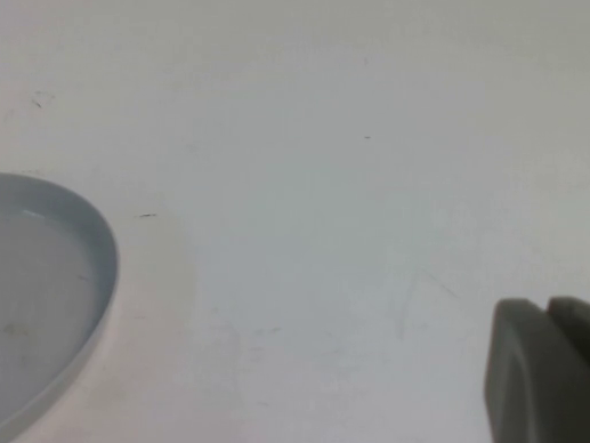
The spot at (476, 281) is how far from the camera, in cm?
Roughly 33.6 cm.
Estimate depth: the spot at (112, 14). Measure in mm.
About 579 mm.
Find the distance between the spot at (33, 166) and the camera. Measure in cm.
Roughly 41.2 cm.
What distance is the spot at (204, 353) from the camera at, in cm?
About 30.2 cm.
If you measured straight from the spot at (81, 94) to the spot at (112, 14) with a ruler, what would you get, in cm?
Somewhere around 13.3 cm.
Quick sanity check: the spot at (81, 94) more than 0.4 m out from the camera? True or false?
True
